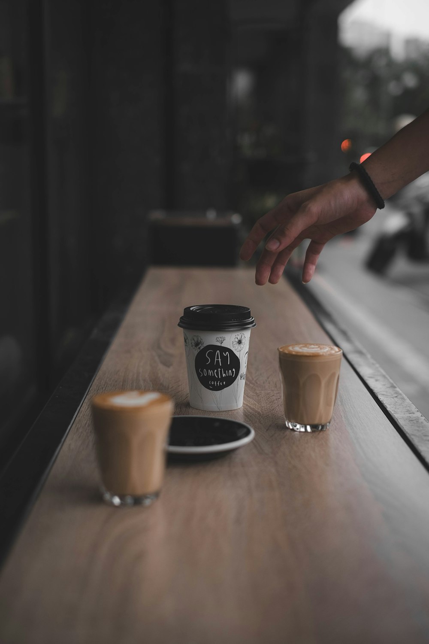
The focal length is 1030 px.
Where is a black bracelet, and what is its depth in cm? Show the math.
Pixel: (368, 183)
Opposite edges: (353, 161), (383, 207)
Apparent size = sqrt((383 - 353)^2 + (207 - 161)^2) = 55 px
Real size: about 6.6 cm
Distance from the camera = focal length * real size / apparent size = 1030 * 6.6 / 55 = 123.6 cm
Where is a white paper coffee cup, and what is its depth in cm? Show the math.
Pixel: (216, 355)
Opposite edges: (216, 410), (217, 305)
Apparent size = sqrt((217 - 216)^2 + (410 - 305)^2) = 105 px
Real size: about 11.6 cm
Distance from the camera = focal length * real size / apparent size = 1030 * 11.6 / 105 = 113.8 cm
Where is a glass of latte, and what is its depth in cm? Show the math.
Pixel: (132, 444)
Opposite edges: (131, 505), (133, 391)
Apparent size = sqrt((133 - 131)^2 + (505 - 391)^2) = 114 px
Real size: about 9.8 cm
Distance from the camera = focal length * real size / apparent size = 1030 * 9.8 / 114 = 88.5 cm
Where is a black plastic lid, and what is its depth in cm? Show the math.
Pixel: (216, 317)
Opposite edges: (181, 317), (254, 318)
Apparent size = sqrt((254 - 181)^2 + (318 - 317)^2) = 73 px
Real size: about 8.0 cm
Distance from the camera = focal length * real size / apparent size = 1030 * 8.0 / 73 = 112.9 cm
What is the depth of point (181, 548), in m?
0.854
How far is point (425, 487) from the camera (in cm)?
95.7
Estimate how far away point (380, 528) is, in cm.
88.7
